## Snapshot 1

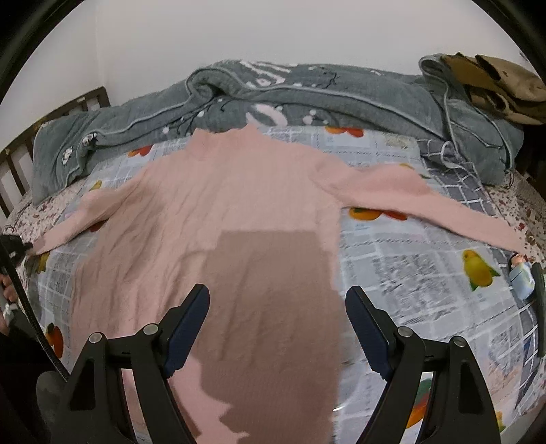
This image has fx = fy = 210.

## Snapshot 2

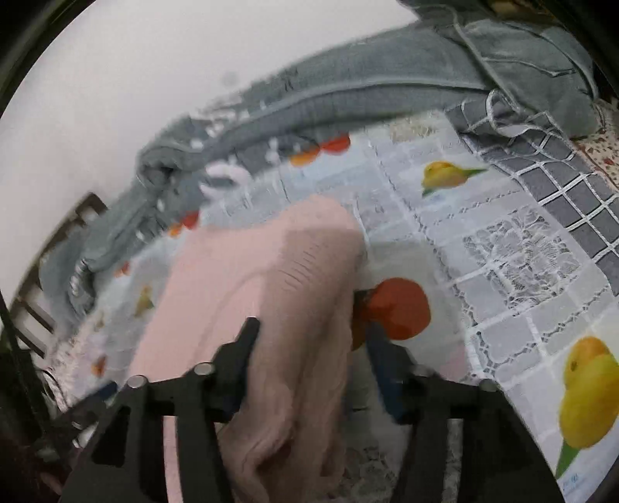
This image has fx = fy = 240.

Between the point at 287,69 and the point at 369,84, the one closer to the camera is the point at 369,84.
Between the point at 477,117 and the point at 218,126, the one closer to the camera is the point at 477,117.
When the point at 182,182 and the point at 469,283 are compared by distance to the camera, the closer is the point at 469,283.
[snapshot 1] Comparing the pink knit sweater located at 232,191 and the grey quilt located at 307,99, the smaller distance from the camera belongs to the pink knit sweater.
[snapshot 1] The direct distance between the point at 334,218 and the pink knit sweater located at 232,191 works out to 15.2 centimeters.
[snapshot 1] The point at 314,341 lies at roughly 14.7 centimeters from the camera.
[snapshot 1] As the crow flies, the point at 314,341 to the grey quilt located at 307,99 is 45.5 centimeters.
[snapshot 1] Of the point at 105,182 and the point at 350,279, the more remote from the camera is the point at 105,182.
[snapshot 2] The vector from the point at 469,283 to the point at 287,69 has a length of 53.5 centimeters.
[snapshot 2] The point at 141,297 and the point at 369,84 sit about 50.0 centimeters from each other.
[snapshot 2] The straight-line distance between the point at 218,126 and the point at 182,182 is 14.2 centimeters.
